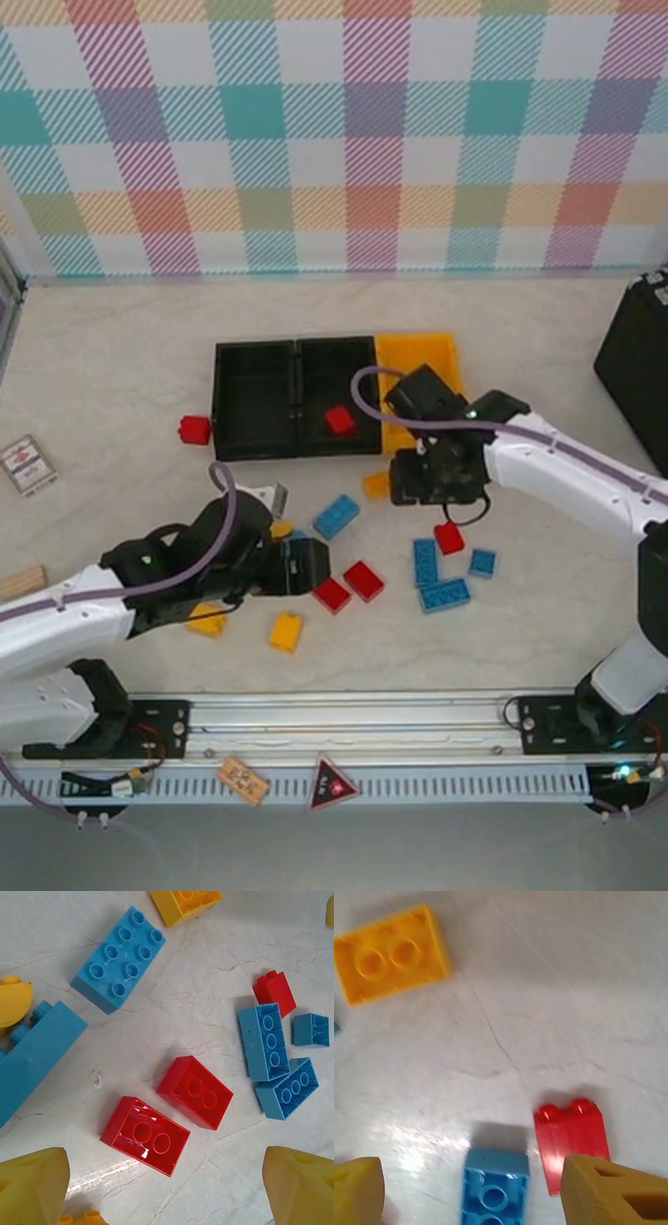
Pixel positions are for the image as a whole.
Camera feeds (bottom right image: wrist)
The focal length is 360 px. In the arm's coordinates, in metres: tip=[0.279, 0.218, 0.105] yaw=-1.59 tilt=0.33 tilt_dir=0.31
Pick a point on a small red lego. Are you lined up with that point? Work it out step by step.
Small red lego: at (571, 1136)
Going straight down, the gripper lands at: (489, 1082)
Error right in the picture ≈ 0.039 m
Error up in the picture ≈ -0.022 m
Picture right, in the arm's axes = (cos(yaw), sin(yaw)) = (cos(-1.59), sin(-1.59)) = (-0.019, -1.000)
Picture up, in the arm's axes = (-sin(yaw), cos(yaw)) = (1.000, -0.019)
Move = error right × picture right + error up × picture up = 0.039 × (-0.019, -1.000) + (-0.022) × (1.000, -0.019) = (-0.023, -0.039) m
Goal = tip + move = (0.279, 0.218) + (-0.023, -0.039) = (0.256, 0.179) m
Distance to move = √((-0.023)² + (-0.039)²) = 0.045 m
Lined up (within 0.02 m)? 0.045 ≥ 0.02, so no
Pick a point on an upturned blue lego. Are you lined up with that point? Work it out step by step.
Upturned blue lego: at (493, 1200)
Going straight down, the gripper lands at: (489, 1082)
Error right in the picture ≈ 0.003 m
Error up in the picture ≈ -0.055 m
Picture right, in the arm's axes = (cos(yaw), sin(yaw)) = (cos(-1.59), sin(-1.59)) = (-0.019, -1.000)
Picture up, in the arm's axes = (-sin(yaw), cos(yaw)) = (1.000, -0.019)
Move = error right × picture right + error up × picture up = 0.003 × (-0.019, -1.000) + (-0.055) × (1.000, -0.019) = (-0.055, -0.002) m
Goal = tip + move = (0.279, 0.218) + (-0.055, -0.002) = (0.224, 0.216) m
Distance to move = √((-0.055)² + (-0.002)²) = 0.055 m
Lined up (within 0.02 m)? 0.055 ≥ 0.02, so no
